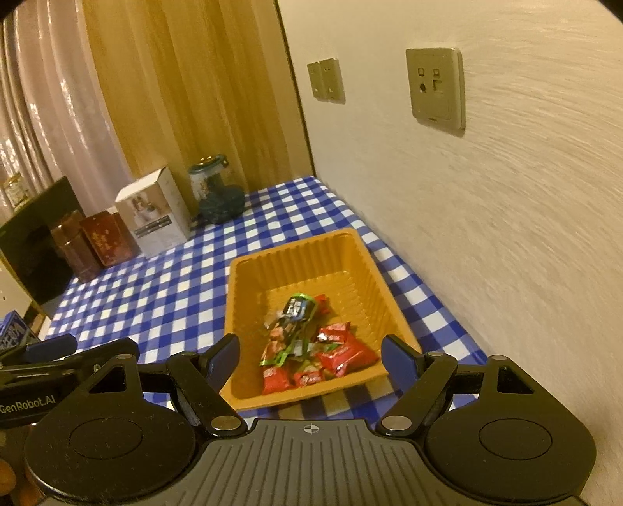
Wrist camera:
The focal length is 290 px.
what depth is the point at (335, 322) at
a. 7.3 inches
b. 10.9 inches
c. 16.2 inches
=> c
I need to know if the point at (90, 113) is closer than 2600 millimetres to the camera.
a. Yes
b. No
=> a
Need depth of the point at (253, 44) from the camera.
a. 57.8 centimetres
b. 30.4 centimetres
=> a
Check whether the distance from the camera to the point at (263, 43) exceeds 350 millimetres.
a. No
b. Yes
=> b
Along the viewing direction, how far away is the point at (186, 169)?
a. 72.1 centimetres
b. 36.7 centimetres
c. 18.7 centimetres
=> a
